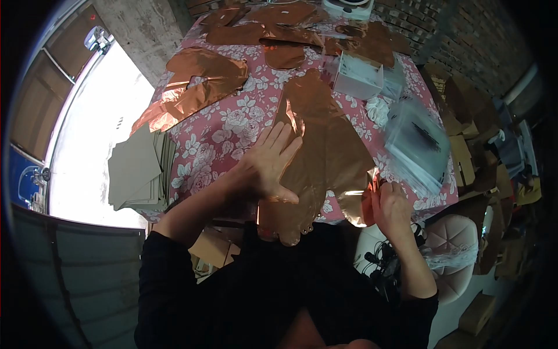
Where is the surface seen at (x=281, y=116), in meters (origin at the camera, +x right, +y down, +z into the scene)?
(-0.002, -0.122, 0.410)

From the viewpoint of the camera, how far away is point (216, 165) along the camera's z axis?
15.14 inches

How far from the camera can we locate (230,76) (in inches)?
17.76

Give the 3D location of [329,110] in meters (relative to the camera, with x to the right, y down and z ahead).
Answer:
(0.118, -0.142, 0.414)

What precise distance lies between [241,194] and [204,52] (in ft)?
1.764

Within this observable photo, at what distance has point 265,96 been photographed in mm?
432

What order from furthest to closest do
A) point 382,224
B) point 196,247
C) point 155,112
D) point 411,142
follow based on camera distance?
point 196,247
point 155,112
point 411,142
point 382,224

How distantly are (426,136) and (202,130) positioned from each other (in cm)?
61.4

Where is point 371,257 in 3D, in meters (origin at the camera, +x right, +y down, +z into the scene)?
(0.368, 0.367, 0.600)

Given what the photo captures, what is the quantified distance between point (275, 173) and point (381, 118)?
30.1 cm

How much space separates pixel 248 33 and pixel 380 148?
58.1cm

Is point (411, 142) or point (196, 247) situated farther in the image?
point (196, 247)

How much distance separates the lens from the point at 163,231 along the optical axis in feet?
0.831

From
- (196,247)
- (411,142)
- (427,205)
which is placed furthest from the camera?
(196,247)

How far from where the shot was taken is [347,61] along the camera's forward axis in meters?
0.361

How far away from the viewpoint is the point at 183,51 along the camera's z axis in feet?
1.685

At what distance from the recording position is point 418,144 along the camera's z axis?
1.232ft

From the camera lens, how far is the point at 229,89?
1.442 ft

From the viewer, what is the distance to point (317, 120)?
0.405 m

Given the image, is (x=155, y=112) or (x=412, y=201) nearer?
(x=412, y=201)

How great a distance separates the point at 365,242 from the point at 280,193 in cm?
51.7

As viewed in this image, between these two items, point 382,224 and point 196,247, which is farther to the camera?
point 196,247

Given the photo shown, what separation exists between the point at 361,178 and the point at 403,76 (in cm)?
43.0
